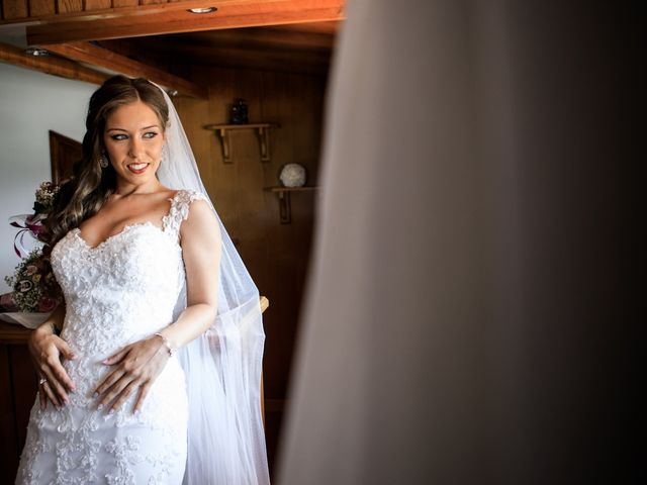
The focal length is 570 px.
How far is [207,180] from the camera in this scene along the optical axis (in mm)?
5512

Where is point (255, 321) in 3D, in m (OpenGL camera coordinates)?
(-0.23, -0.27, -1.97)

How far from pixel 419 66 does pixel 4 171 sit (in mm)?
4355

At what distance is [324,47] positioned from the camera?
392cm

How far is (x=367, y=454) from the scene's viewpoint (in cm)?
42

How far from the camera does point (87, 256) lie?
1.59 meters

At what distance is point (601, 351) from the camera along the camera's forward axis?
366 mm

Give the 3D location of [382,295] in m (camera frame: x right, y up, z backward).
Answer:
(0.04, -0.04, -0.41)

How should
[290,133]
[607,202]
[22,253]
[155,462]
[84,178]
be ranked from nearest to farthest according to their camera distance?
1. [607,202]
2. [155,462]
3. [84,178]
4. [22,253]
5. [290,133]

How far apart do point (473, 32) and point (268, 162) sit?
5.11 metres

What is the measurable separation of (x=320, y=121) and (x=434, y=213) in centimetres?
503

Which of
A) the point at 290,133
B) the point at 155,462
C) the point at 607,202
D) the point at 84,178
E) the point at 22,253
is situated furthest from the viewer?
the point at 290,133

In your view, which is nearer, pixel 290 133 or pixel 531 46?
pixel 531 46

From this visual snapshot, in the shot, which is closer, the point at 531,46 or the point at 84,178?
the point at 531,46

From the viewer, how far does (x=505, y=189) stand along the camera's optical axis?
382mm

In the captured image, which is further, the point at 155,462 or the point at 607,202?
the point at 155,462

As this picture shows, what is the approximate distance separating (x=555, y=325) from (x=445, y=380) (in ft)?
0.27

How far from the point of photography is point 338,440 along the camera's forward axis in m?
0.42

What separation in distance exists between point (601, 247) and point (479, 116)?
4.5 inches

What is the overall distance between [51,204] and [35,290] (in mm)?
365

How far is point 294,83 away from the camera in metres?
5.28

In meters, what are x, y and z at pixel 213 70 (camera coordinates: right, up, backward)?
(-1.03, 1.62, -5.39)

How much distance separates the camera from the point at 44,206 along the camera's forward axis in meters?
2.42
